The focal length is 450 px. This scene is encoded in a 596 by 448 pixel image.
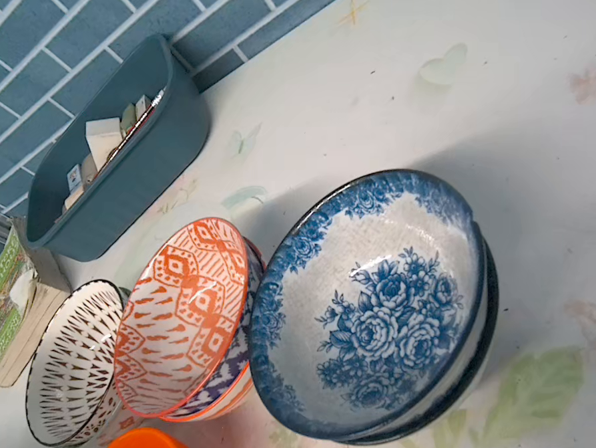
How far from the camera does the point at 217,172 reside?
46.3 cm

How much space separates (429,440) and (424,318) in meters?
0.06

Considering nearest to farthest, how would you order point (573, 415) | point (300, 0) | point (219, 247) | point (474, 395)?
point (573, 415) < point (474, 395) < point (219, 247) < point (300, 0)

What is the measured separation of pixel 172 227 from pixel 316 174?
17.6 centimetres

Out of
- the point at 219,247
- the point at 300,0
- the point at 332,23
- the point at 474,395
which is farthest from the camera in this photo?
the point at 300,0

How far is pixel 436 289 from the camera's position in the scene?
0.22m

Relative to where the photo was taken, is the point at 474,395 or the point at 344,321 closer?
the point at 474,395

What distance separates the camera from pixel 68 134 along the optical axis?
57.6 cm

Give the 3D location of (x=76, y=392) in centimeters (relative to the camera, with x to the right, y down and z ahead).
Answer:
(-18.3, 13.0, 35.4)

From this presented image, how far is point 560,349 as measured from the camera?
20.9cm

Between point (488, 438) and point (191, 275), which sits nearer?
point (488, 438)

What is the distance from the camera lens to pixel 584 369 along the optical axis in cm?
19.9

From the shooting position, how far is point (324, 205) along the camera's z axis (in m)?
0.24

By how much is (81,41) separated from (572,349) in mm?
565

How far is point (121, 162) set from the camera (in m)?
0.45

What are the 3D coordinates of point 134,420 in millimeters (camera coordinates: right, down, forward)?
(-117, 131, 305)

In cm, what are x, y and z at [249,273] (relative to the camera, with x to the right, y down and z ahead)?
(-2.6, 2.6, 24.1)

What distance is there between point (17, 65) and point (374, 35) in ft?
1.43

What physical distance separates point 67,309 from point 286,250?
0.730 feet

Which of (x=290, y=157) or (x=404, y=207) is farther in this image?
(x=290, y=157)

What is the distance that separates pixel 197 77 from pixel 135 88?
78mm

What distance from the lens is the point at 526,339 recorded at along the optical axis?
8.66 inches

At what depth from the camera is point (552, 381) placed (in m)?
0.20
